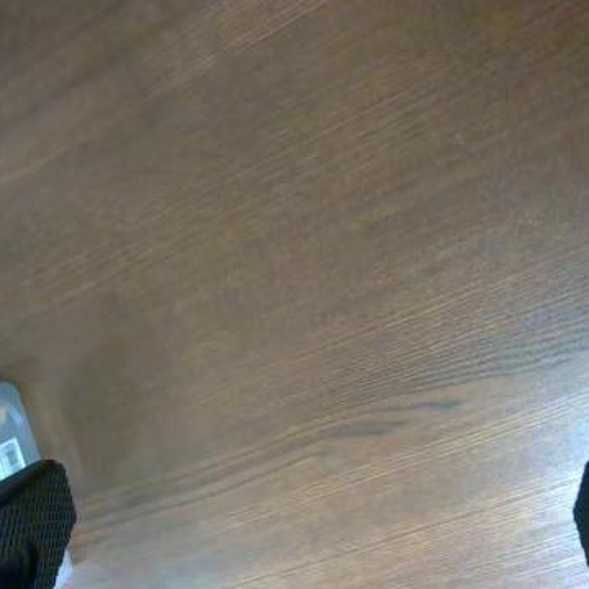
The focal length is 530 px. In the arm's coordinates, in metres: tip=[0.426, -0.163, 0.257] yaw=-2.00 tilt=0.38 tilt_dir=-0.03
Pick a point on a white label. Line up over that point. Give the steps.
White label: pixel (0, 460)
Going straight down, the gripper lands at: (380, 314)
Error right in the picture ~ -0.260 m
Error up in the picture ~ -0.105 m
Picture right, in the arm's axes = (cos(yaw), sin(yaw)) = (cos(-2.00), sin(-2.00)) = (-0.416, -0.909)
Picture up, in the arm's axes = (-sin(yaw), cos(yaw)) = (0.909, -0.416)
Move = error right * picture right + error up * picture up = -0.260 * (-0.416, -0.909) + (-0.105) * (0.909, -0.416) = (0.013, 0.280) m
Goal = tip + move = (0.426, -0.163) + (0.013, 0.280) = (0.439, 0.117) m
Length of the move = sqrt(0.013**2 + 0.280**2) = 0.280 m
Already lined up (within 0.02 m)? 0.280 >= 0.02, so no
